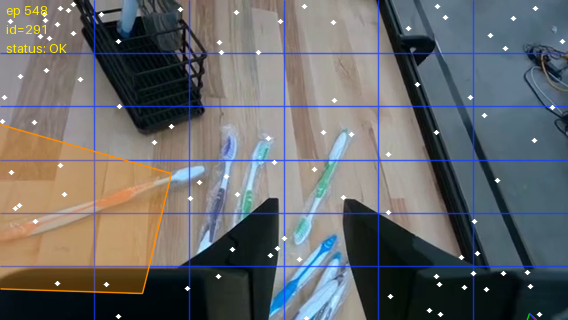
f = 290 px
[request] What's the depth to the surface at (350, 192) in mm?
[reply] 384
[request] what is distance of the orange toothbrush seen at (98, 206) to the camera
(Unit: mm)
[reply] 278
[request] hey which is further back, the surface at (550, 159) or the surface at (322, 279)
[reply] surface at (550, 159)
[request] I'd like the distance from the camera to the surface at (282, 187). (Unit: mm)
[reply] 355
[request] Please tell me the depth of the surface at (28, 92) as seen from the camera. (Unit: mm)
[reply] 306
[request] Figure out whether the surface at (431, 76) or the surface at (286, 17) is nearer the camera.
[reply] surface at (286, 17)
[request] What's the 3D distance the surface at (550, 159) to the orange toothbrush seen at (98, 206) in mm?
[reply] 2814
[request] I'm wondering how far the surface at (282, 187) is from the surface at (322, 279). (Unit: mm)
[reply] 114
